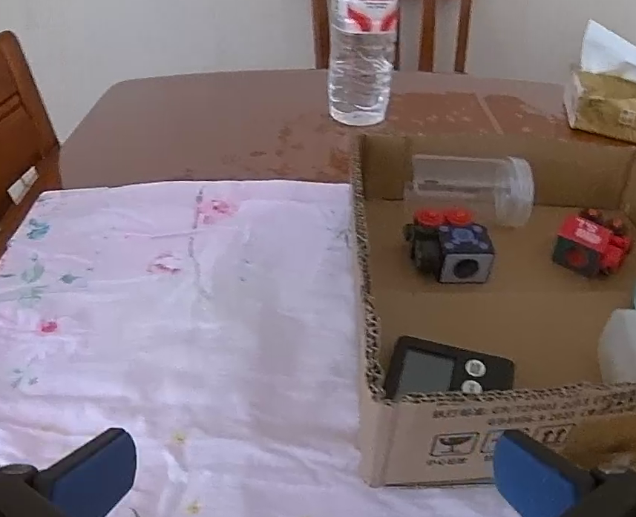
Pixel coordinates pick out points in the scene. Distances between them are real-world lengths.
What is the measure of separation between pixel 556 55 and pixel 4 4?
143.0 cm

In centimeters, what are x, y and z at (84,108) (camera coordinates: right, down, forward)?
(-62.4, -41.3, 136.3)

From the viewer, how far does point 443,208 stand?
38.6 centimetres

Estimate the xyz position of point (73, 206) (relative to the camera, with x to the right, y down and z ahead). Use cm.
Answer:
(-21.1, -4.8, 44.7)

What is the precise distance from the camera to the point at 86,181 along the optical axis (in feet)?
1.61

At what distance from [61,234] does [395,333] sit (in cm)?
28.2

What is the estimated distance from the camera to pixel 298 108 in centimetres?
59.8

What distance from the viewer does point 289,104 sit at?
60.7cm

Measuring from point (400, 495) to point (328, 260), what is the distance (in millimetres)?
181

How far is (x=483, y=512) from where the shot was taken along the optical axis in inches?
9.54

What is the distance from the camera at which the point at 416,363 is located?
0.941 feet

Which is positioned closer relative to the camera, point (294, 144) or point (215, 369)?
point (215, 369)

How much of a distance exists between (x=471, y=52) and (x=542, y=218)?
1.02 m

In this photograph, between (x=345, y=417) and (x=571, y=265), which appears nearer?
(x=345, y=417)

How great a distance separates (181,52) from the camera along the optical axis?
1281 mm

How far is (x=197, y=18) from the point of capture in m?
1.23

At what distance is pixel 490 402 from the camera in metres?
0.21

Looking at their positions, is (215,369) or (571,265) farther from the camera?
(571,265)

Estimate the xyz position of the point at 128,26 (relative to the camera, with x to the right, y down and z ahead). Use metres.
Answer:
(-0.465, -0.582, 1.229)

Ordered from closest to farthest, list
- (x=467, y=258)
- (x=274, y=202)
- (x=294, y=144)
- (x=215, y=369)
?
(x=215, y=369), (x=467, y=258), (x=274, y=202), (x=294, y=144)

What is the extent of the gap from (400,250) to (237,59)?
1.07 meters

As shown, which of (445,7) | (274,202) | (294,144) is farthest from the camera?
(445,7)

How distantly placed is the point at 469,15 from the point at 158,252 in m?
1.06
